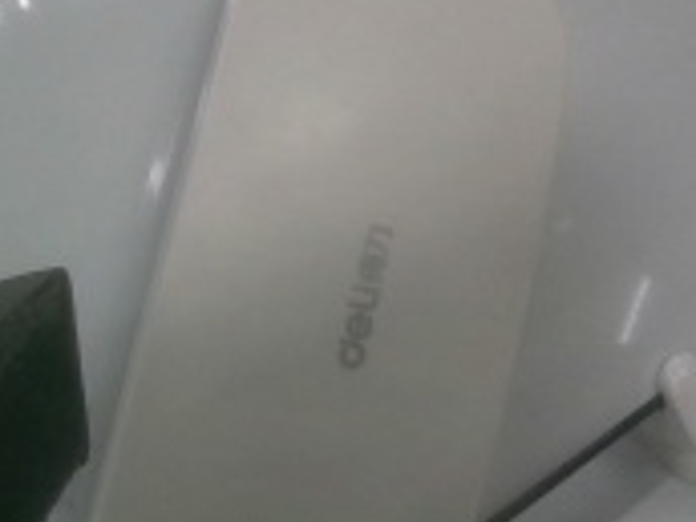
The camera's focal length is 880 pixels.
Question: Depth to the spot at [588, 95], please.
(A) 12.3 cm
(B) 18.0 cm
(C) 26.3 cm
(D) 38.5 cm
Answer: (B)

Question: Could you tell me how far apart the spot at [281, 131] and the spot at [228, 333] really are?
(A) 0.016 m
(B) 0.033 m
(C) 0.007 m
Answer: (B)

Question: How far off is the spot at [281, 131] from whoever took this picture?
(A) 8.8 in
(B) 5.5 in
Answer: (B)

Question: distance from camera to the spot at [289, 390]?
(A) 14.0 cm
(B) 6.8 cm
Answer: (A)

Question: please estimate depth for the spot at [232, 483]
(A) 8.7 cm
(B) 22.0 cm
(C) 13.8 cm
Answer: (C)

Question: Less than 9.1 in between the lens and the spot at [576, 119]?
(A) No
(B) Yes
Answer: (B)

